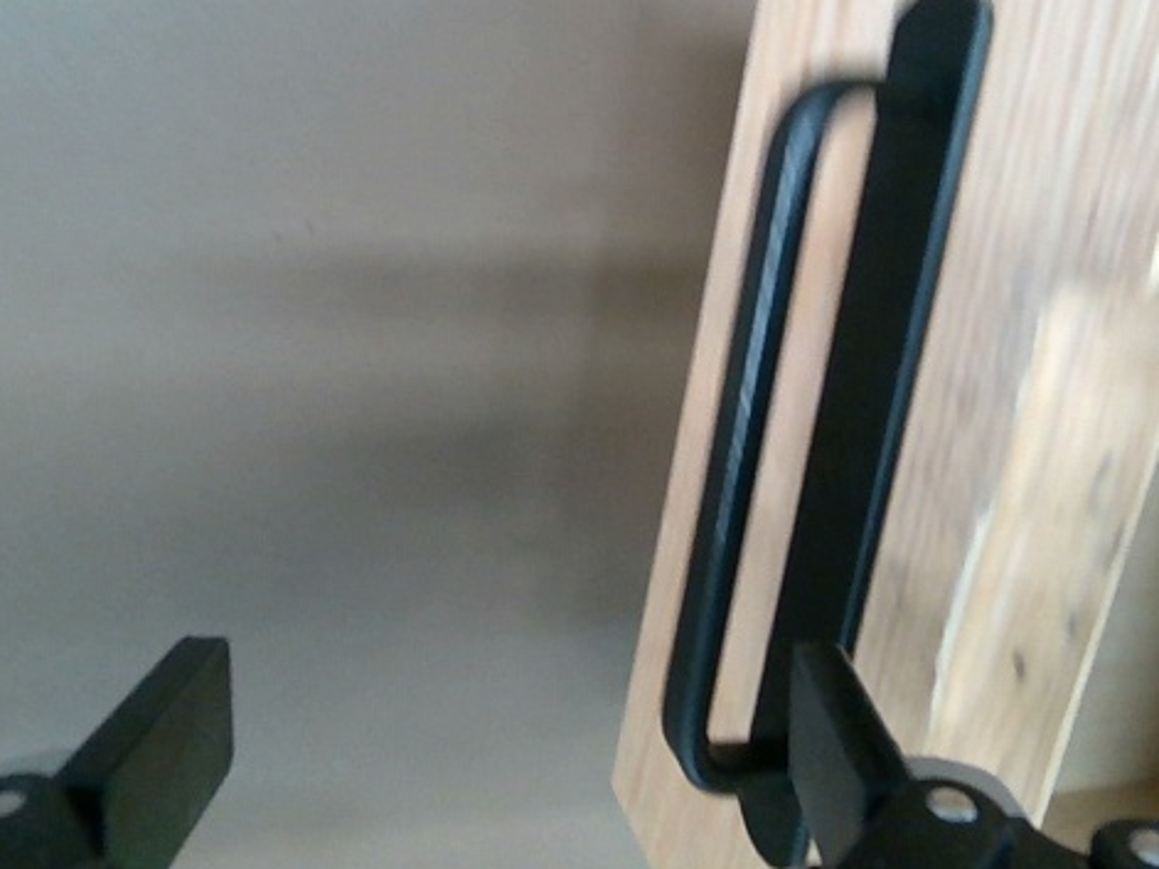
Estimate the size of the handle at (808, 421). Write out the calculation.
True size: about 15.5 cm
Endpoints: (729, 792), (881, 80)
Apparent size = sqrt((881 - 729)^2 + (792 - 80)^2) = 728 px
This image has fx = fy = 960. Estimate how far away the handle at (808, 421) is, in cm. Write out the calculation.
Distance = focal length * true size / apparent size = 960 * 15.5 / 728 = 20.4 cm
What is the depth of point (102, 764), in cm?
11.2
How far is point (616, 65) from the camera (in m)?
0.430
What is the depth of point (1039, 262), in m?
0.163
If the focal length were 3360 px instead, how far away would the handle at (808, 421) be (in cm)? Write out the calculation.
Distance = focal length * true size / apparent size = 3360 * 15.5 / 728 = 71.5 cm
